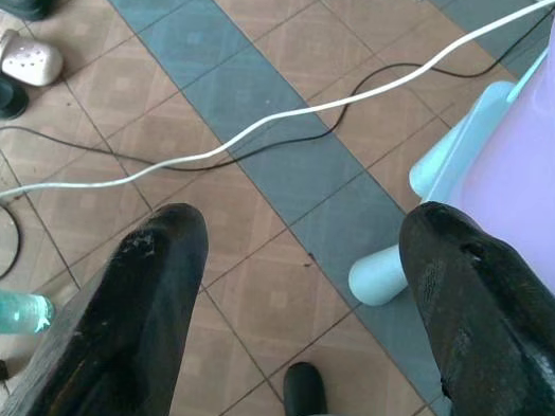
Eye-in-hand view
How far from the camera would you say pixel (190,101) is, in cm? The camera is separated from pixel (190,101) by 87.1 centimetres.
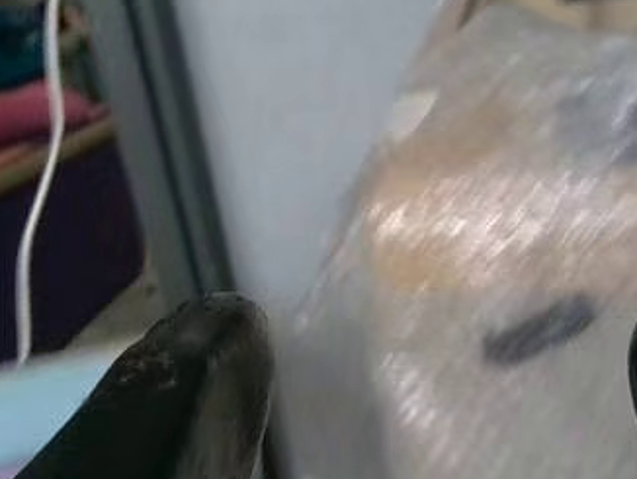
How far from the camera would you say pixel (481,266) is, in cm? The camera is separated from pixel (481,266) by 29.9 centimetres.
